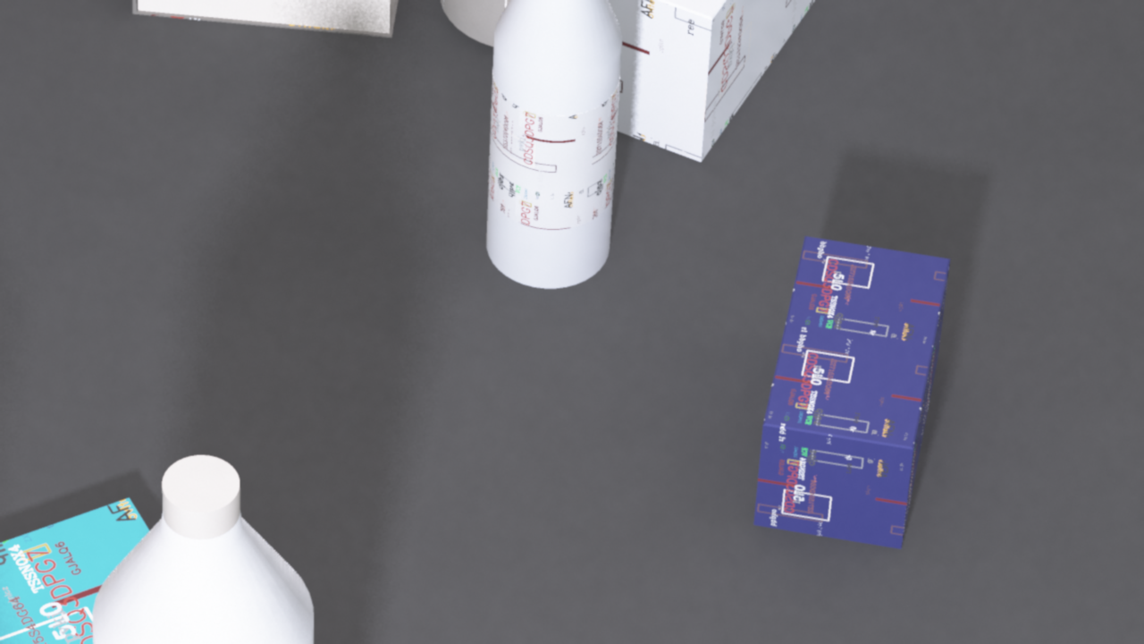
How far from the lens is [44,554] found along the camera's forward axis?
7.982ft

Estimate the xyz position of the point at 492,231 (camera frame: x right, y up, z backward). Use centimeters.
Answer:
(-3.9, 4.4, -259.5)

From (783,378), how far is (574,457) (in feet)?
0.38

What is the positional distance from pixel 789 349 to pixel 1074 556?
0.16 metres

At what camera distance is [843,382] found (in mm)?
2464

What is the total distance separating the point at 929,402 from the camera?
2.55 m

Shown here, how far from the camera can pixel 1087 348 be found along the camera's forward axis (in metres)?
2.58

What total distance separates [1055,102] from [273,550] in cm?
70.7

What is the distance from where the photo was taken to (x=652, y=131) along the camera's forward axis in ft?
8.73

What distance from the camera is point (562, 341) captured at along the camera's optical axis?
257.2cm

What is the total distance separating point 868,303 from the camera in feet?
8.20

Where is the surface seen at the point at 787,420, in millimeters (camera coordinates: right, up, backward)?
(98, -45, -2446)

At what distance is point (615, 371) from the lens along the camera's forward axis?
2.56 meters

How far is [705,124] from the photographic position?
264.4 centimetres

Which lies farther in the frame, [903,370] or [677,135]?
[677,135]

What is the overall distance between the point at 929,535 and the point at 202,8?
19.30 inches

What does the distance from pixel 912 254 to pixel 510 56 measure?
8.30 inches

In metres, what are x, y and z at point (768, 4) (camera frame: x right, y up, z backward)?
(0.098, 0.158, -2.670)

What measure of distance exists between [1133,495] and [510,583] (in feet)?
0.98
